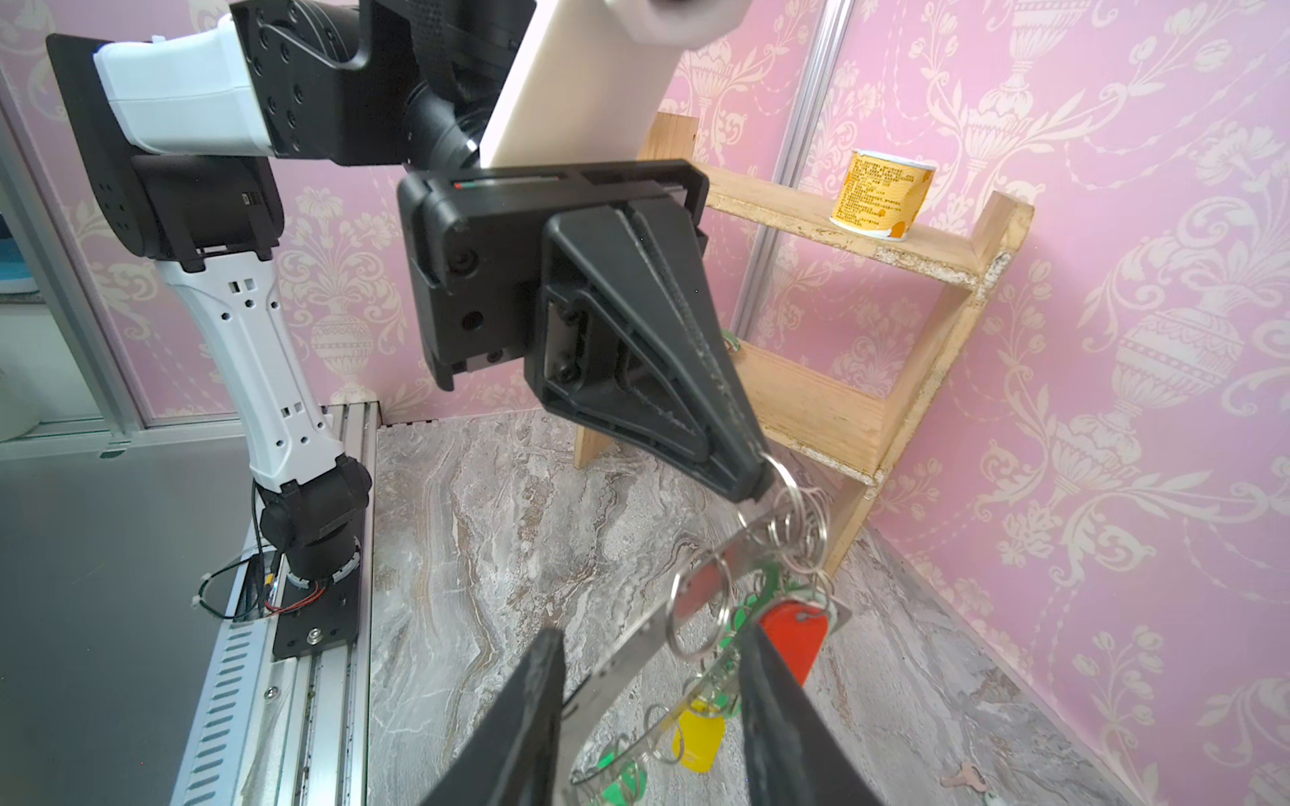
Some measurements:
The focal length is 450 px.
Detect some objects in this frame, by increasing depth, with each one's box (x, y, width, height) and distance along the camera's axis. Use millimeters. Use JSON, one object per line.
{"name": "yellow plastic object", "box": [831, 151, 104, 89], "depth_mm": 408}
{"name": "wooden shelf", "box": [696, 163, 289, 125], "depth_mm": 410}
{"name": "wooden shelf", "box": [732, 343, 152, 141], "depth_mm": 572}

